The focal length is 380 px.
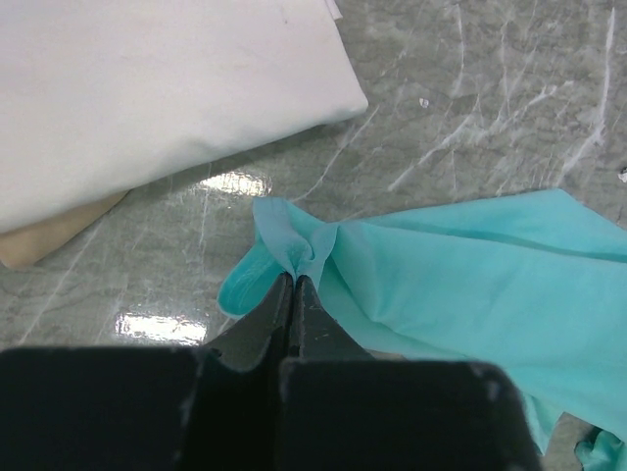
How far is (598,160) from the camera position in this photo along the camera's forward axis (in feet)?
0.966

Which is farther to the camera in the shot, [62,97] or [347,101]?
[347,101]

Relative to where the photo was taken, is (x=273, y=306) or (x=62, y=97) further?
(x=62, y=97)

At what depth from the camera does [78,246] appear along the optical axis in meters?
0.235

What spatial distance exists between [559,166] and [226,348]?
12.01 inches

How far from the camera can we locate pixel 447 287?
0.779ft

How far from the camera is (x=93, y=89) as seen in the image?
7.25 inches

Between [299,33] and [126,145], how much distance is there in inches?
4.28

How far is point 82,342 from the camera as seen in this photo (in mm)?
238

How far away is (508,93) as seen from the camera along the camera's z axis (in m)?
0.279

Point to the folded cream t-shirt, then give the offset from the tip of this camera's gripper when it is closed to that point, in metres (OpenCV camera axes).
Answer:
(146, 88), offset (-0.076, -0.091, 0.039)

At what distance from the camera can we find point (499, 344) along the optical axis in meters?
0.245

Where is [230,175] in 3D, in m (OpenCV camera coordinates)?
(-0.053, -0.041, 0.248)

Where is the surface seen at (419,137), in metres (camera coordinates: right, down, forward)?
(0.076, -0.070, 0.269)

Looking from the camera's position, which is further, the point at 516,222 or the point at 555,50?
the point at 555,50

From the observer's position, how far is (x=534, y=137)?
284mm

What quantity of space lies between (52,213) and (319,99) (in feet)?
0.499

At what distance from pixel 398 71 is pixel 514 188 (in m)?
0.122
